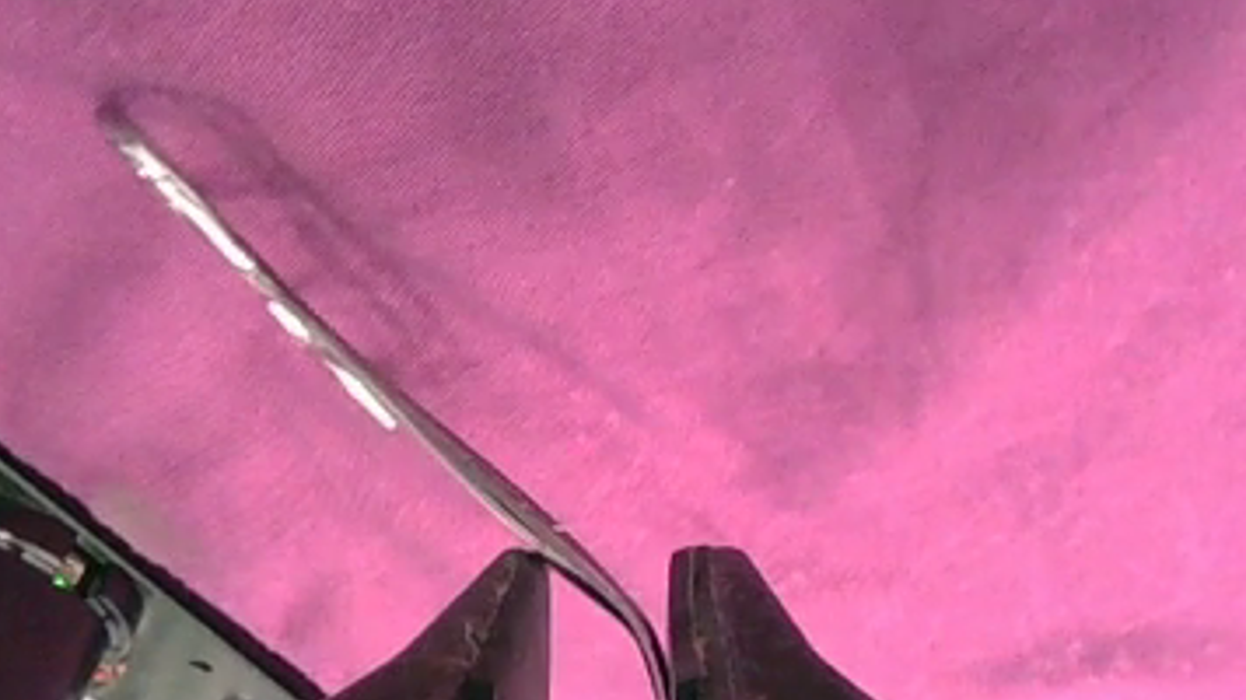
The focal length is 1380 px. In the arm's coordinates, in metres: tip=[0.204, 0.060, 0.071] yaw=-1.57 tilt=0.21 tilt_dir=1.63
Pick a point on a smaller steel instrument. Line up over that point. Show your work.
Smaller steel instrument: at (320, 337)
Going straight down, the gripper lands at: (706, 206)
Gap right in the image ≈ -0.062 m
Gap up in the image ≈ -0.041 m
Image right, in the arm's axes = (cos(yaw), sin(yaw)) = (cos(-1.57), sin(-1.57)) = (0.001, -1.000)
Image up, in the arm's axes = (-sin(yaw), cos(yaw)) = (1.000, 0.001)
Move = gap right · image right + gap up · image up = -0.062 · (0.001, -1.000) + (-0.041) · (1.000, 0.001) = (-0.041, 0.062) m
Target = tip + move = (0.204, 0.060) + (-0.041, 0.062) = (0.163, 0.122) m
Distance to move = √((-0.041)² + 0.062²) = 0.074 m
Lined up before the move (within 0.02 m)? 0.074 ≥ 0.02, so no
